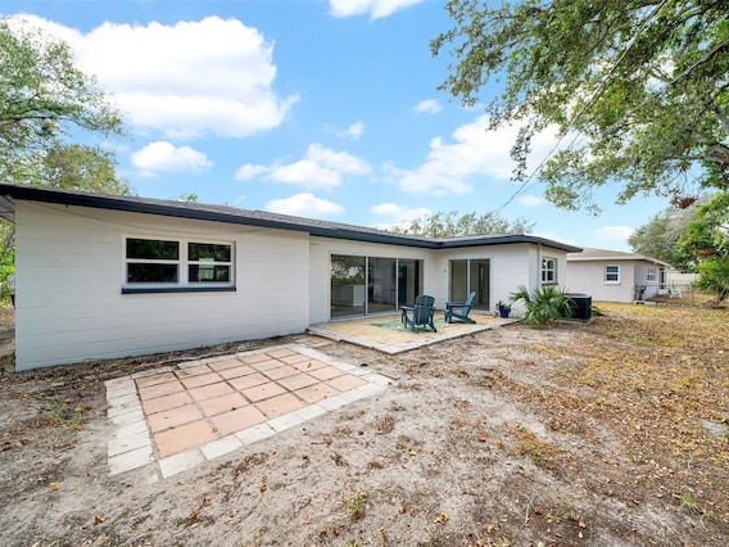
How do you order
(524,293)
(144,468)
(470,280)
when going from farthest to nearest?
1. (470,280)
2. (524,293)
3. (144,468)

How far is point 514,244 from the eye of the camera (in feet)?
31.6

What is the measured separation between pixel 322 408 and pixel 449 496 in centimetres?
168

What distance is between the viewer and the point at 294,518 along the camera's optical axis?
1.87 metres

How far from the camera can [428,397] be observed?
11.9 ft

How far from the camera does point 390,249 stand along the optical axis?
997cm

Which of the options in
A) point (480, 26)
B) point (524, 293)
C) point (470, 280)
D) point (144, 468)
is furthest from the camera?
point (470, 280)

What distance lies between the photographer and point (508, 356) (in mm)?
5372

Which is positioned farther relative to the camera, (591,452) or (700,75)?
(700,75)

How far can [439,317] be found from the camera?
956 centimetres

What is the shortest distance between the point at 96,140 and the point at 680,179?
20.7m

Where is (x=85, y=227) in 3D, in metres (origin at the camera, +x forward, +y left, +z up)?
(4.90, 4.44, 0.73)

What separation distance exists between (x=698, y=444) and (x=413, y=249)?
8.52m

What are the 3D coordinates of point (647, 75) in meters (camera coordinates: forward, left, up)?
(4.27, -4.17, 2.91)

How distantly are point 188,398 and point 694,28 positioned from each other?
7.72 meters

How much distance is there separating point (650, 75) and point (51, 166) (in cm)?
1817

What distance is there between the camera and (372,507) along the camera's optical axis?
6.33ft

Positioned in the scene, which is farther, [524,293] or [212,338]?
[524,293]

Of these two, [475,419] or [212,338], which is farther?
[212,338]

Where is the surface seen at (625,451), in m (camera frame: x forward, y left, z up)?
(2.52, -2.27, -1.54)

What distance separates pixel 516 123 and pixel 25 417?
24.4ft

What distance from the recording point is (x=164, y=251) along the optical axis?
576 cm

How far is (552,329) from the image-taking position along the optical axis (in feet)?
26.2
